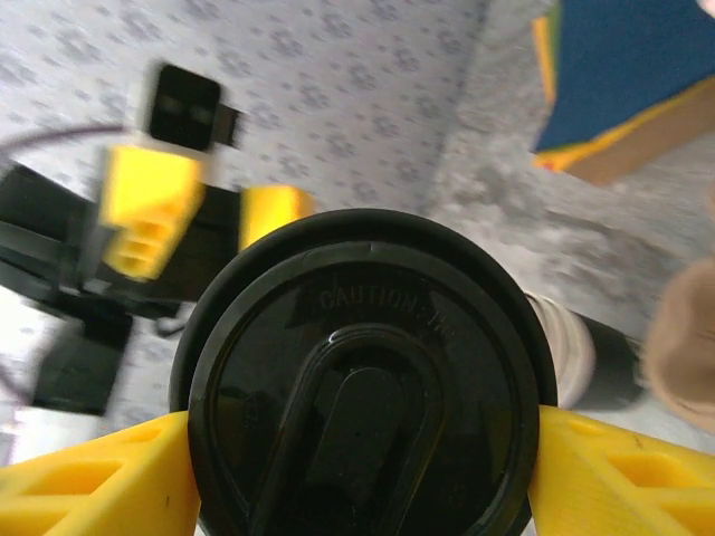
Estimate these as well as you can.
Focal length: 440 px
- What's the z-distance of the surface at 268,285 from the camera?
- Approximately 90 millimetres.
- I'd like to know which is nearer the camera: the takeout coffee at 363,357 or the surface at 189,45.
- It looks like the takeout coffee at 363,357 is nearer.
- Length of the straight line joining the takeout coffee at 363,357 and the surface at 352,370?
- Looks like 3 millimetres.
- How far is the surface at 352,370 from me, looking through this camera?
- Close to 88 millimetres.
- What's the z-distance of the surface at 28,430 from the camera?
- It's about 310 millimetres away.
- Length of the straight line joining the surface at 268,285 and the surface at 512,80?
- I'd say 623 millimetres.
